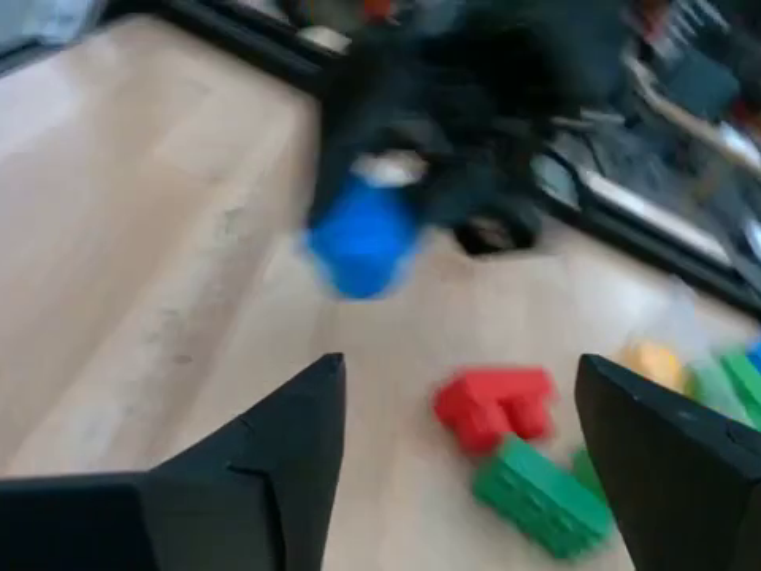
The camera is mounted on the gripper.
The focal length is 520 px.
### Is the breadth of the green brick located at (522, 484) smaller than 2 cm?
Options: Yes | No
No

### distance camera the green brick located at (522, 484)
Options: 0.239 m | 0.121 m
0.239 m

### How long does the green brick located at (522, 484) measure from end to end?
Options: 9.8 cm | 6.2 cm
6.2 cm

